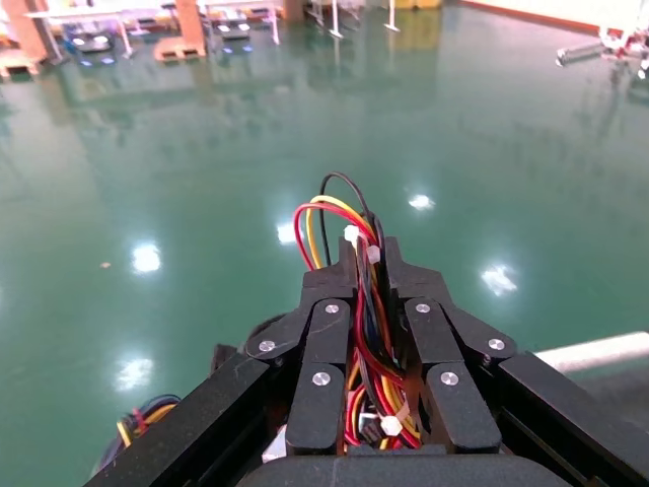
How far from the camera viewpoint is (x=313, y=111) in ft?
12.02

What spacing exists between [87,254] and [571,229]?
237.5 centimetres

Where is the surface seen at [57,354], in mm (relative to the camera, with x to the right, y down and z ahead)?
(-1004, 418, 1679)

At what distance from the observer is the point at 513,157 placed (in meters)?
2.76

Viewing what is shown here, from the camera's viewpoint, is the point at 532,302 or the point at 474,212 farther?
the point at 474,212

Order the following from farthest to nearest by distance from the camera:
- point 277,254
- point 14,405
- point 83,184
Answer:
point 83,184 → point 277,254 → point 14,405

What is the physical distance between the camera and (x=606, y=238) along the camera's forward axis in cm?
202.4

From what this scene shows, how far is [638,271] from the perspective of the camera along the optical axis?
1823 mm

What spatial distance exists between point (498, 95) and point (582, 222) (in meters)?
1.92

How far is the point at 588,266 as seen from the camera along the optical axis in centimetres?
186.8

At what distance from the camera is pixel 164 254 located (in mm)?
2183

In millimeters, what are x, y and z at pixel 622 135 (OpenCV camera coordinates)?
(2032, -738, 2938)

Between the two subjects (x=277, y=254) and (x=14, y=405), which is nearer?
(x=14, y=405)

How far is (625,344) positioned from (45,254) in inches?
96.32

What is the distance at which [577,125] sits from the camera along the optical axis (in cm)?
311.0

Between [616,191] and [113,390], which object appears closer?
[113,390]

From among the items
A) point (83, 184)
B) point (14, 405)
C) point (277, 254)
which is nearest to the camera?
point (14, 405)

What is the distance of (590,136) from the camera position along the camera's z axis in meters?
2.95

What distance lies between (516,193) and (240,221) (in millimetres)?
1517

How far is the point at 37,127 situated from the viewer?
145.30 inches

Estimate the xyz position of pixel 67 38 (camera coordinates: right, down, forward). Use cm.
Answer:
(-307.4, -245.9, 537.6)

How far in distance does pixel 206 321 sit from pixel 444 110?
8.561 feet

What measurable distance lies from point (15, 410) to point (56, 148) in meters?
2.41
